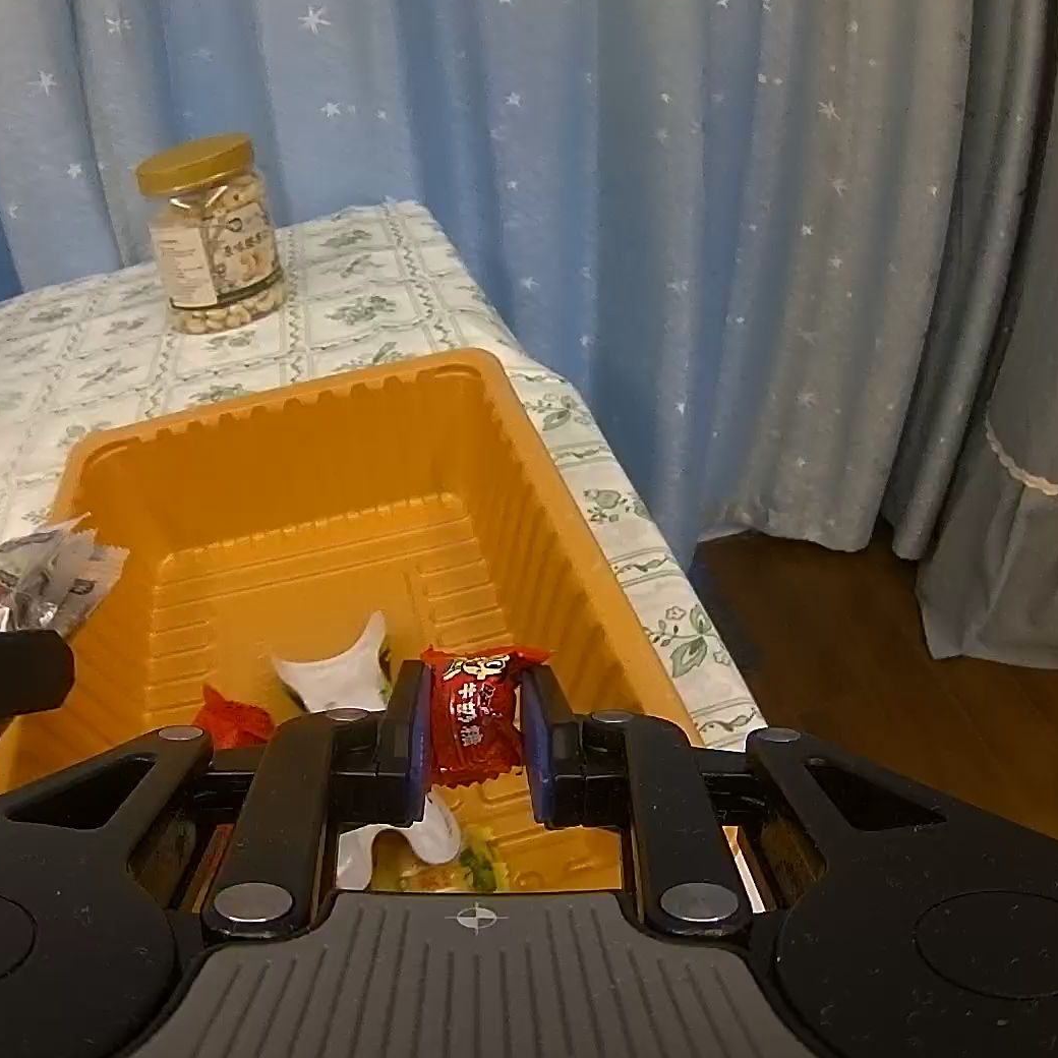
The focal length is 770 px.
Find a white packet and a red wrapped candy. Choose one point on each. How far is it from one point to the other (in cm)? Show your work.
White packet: at (339, 669), depth ≈ 27.3 cm
Red wrapped candy: at (473, 712), depth ≈ 12.9 cm
Offset in the image plane ≈ 5.5 cm
Depth offset = 27.3 - 12.9 = 14.4 cm
Distance = √(offset in the image plane² + depth offset²) = √(5.5² + 14.4²) = 15.4 cm
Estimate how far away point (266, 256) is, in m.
0.548
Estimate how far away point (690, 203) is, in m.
0.817
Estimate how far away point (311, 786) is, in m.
0.077
